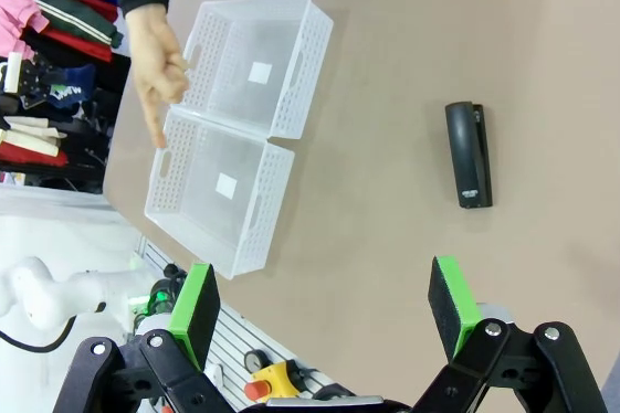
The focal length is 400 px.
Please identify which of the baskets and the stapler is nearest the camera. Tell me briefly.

The stapler, it seems.

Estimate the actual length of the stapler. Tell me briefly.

I'd say 11.3 centimetres.

